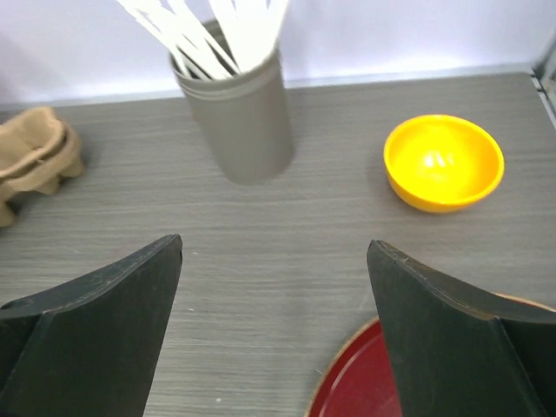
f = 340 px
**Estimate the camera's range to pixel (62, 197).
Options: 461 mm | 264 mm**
461 mm

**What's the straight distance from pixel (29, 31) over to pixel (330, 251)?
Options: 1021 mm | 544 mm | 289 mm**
544 mm

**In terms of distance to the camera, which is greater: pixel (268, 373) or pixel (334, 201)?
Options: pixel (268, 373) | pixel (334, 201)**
pixel (334, 201)

